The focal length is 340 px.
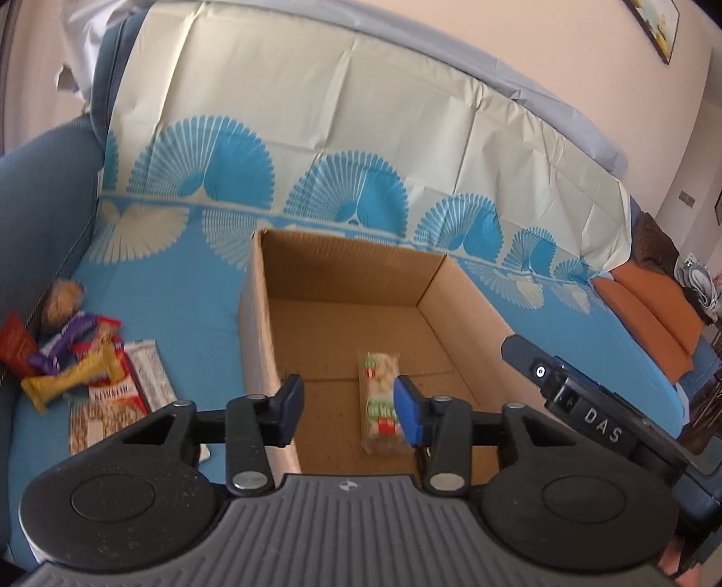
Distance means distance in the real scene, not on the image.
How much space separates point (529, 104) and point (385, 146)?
472 millimetres

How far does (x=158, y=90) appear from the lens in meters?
0.425

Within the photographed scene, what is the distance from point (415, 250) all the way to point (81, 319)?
44.4 centimetres

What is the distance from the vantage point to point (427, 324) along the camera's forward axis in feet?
1.656

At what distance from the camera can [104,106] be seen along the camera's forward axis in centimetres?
39.5

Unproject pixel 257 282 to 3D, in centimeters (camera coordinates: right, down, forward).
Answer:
(-8.4, -1.7, 29.4)

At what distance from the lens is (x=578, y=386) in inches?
5.62

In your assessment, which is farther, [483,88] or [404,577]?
[483,88]

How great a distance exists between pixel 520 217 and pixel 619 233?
2.174 ft

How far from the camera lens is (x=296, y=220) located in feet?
2.043

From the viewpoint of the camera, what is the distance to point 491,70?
65.9 centimetres

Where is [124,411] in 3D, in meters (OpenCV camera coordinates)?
(-0.204, 0.099, 0.240)

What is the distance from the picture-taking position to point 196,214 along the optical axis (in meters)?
0.538

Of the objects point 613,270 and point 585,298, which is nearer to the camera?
point 585,298

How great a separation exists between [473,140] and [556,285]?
1.808 feet

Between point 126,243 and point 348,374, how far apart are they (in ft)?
1.341

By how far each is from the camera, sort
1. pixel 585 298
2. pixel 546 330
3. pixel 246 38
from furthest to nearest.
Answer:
pixel 585 298
pixel 546 330
pixel 246 38

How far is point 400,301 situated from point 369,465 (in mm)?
269

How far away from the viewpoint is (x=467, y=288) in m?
0.440

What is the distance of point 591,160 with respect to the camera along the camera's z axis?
841mm

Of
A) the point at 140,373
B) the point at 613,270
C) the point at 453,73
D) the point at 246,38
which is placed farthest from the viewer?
the point at 613,270

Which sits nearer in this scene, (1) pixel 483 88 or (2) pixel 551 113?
(1) pixel 483 88

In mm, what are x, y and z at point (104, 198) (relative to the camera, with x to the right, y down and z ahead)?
(-438, -183, 454)
